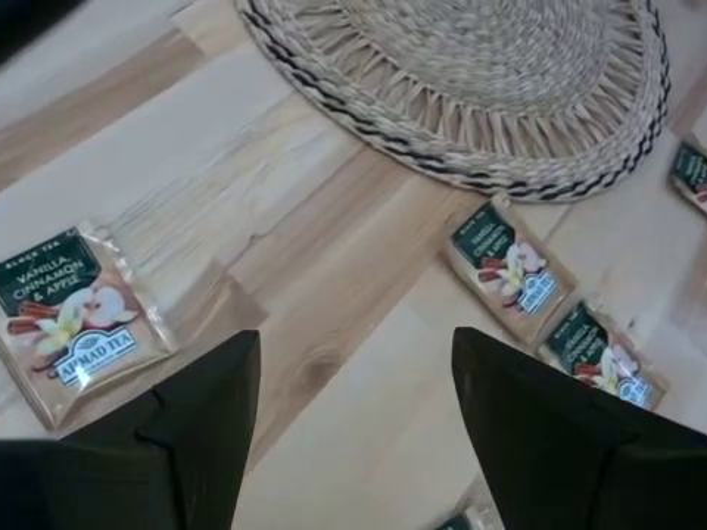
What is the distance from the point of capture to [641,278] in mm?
332

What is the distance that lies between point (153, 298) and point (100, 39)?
15.3cm

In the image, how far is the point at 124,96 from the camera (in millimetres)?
248

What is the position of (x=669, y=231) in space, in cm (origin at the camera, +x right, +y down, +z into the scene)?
(22.4, -2.4, 35.6)

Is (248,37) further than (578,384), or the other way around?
(248,37)

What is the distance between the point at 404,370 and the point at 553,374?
0.174 m

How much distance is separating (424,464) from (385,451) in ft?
0.072

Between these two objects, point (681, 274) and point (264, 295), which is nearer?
point (264, 295)

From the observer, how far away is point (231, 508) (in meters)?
0.085

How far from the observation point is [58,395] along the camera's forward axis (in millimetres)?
191

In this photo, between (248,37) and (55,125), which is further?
(248,37)

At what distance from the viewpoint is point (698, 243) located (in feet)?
1.188

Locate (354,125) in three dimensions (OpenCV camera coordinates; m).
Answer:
(0.000, -0.084, 0.290)

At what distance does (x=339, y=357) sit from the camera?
9.55 inches

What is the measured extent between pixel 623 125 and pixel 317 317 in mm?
287

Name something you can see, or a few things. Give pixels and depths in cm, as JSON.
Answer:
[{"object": "pale sachet", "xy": [64, 308], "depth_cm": 20.1}]

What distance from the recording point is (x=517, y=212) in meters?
0.314

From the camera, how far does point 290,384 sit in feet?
0.752
